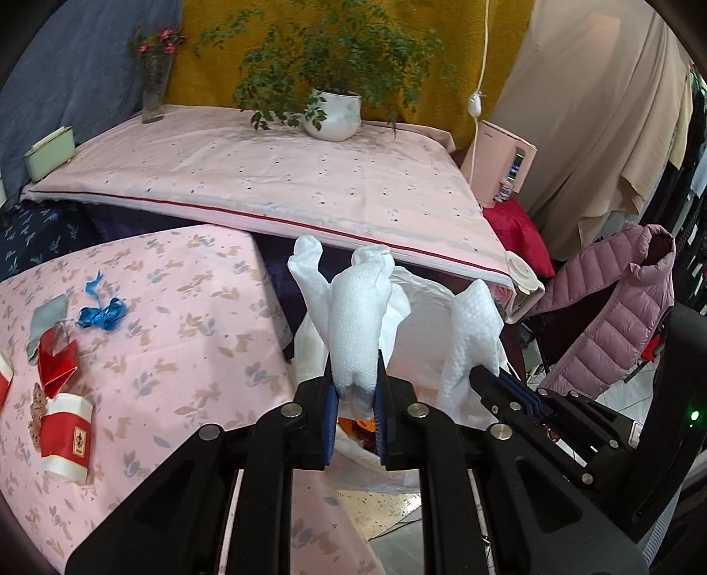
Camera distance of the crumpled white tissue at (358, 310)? 0.118 m
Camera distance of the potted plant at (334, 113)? 0.584 m
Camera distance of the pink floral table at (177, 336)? 0.246 m
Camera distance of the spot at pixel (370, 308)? 0.120 m
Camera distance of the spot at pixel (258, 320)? 0.286 m
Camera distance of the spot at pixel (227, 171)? 0.442 m
